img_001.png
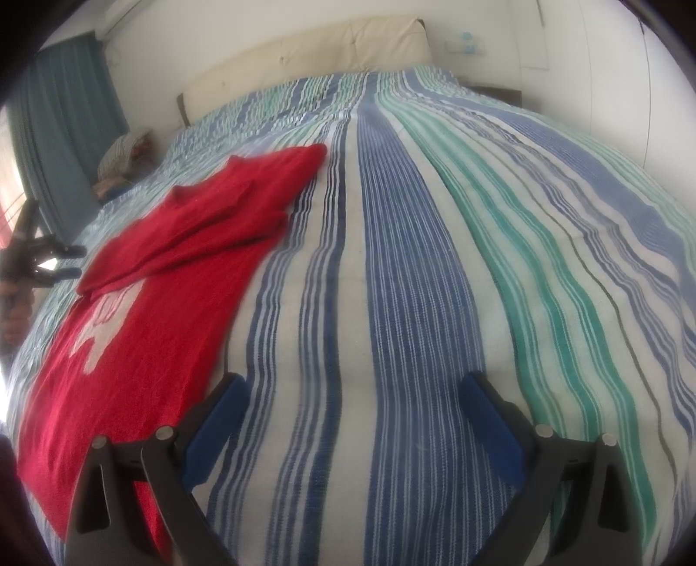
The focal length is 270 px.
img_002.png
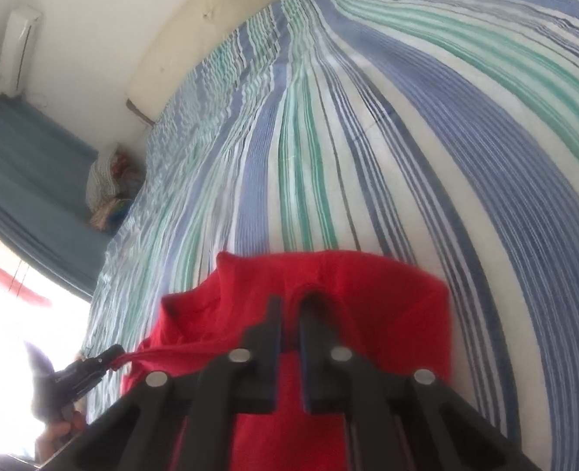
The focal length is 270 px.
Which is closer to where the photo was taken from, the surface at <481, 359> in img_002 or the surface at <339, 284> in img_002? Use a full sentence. Of the surface at <481, 359> in img_002 and the surface at <339, 284> in img_002, the lower depth value goes to the surface at <481, 359> in img_002.
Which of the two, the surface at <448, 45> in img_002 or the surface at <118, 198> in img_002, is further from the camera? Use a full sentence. As for the surface at <448, 45> in img_002 and the surface at <118, 198> in img_002, the farther away is the surface at <118, 198> in img_002.
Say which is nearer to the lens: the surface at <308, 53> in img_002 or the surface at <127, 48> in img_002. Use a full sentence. Checking the surface at <308, 53> in img_002 against the surface at <127, 48> in img_002, the one with less depth is the surface at <308, 53> in img_002.
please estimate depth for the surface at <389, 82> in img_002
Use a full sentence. From the lens, the surface at <389, 82> in img_002 is about 20.8 cm away.
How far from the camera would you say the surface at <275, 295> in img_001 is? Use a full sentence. In camera coordinates, the surface at <275, 295> in img_001 has a depth of 14.6 cm.
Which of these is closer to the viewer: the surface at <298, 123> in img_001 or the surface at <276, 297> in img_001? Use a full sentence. Of the surface at <298, 123> in img_001 and the surface at <276, 297> in img_001, the one in front from the camera's view is the surface at <276, 297> in img_001.
